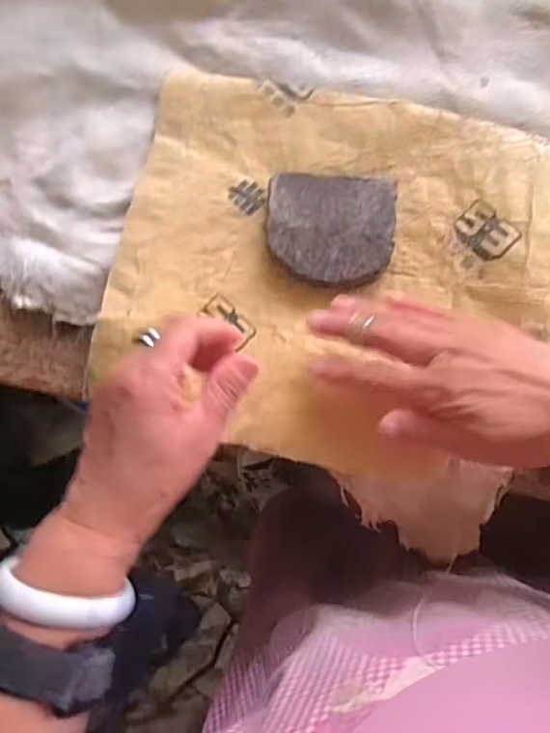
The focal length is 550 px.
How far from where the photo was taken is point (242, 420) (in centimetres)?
38.0

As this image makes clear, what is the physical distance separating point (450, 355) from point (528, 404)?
4.8cm

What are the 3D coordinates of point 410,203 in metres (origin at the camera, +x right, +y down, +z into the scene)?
(0.097, -0.116, 0.394)

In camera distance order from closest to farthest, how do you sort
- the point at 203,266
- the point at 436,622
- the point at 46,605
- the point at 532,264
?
the point at 46,605 < the point at 436,622 < the point at 532,264 < the point at 203,266

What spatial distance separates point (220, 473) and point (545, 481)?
0.911 meters

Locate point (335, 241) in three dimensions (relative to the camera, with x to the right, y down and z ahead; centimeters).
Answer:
(4.2, -8.7, 38.4)

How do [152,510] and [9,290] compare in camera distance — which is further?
[9,290]

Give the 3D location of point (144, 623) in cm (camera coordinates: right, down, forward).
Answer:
(-27.4, 53.9, 115.5)

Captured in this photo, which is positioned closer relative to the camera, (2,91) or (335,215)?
(335,215)

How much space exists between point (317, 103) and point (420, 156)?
0.087 meters

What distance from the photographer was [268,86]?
0.418 m

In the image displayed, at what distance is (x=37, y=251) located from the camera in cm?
42.3

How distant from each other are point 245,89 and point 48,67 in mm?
162

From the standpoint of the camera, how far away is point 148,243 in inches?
15.92

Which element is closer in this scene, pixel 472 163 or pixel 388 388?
pixel 388 388

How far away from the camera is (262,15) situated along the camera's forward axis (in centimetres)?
42.8

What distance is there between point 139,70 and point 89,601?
1.272ft

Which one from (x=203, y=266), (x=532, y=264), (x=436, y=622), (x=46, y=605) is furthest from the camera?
(x=203, y=266)

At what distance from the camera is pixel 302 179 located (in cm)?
39.1

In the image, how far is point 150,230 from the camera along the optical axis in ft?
1.329

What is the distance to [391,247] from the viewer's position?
383 millimetres

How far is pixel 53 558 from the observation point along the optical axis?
272 millimetres

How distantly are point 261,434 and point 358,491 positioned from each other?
0.259ft
